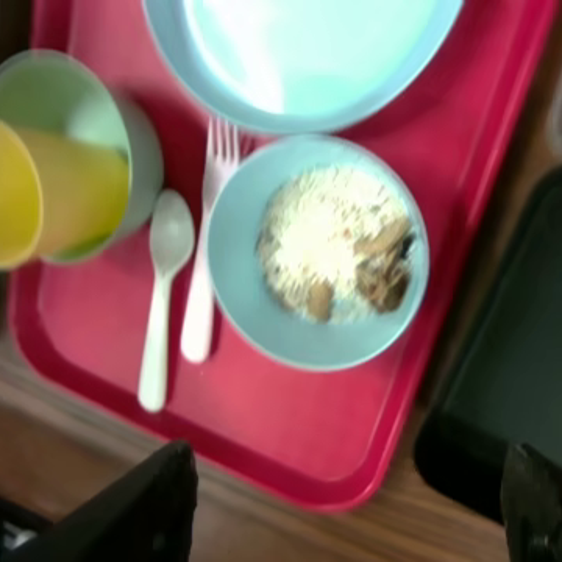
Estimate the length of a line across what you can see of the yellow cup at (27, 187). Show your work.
Physical size: about 7.4 cm
Endpoints: (6, 267), (43, 133)
Size in pixels = sqrt((43 - 6)^2 + (267 - 133)^2) = 139 px
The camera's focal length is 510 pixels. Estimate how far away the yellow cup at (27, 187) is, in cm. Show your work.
Depth = focal length * physical size / size in pixels = 510 * 7.4 / 139 = 27.2 cm
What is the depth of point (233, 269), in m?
0.29
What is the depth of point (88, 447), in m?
0.40
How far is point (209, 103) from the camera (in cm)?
28.7
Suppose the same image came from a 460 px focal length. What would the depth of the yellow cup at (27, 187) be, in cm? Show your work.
Depth = focal length * physical size / size in pixels = 460 * 7.4 / 139 = 24.5 cm
